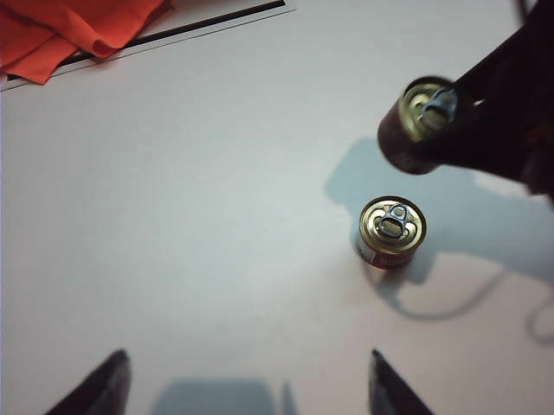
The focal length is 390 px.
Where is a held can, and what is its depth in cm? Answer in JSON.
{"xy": [415, 121], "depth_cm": 24.0}
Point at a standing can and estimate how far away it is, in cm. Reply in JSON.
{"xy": [391, 230], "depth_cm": 29.7}
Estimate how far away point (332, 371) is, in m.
0.307
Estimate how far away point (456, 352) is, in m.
0.307
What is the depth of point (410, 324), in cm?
32.0
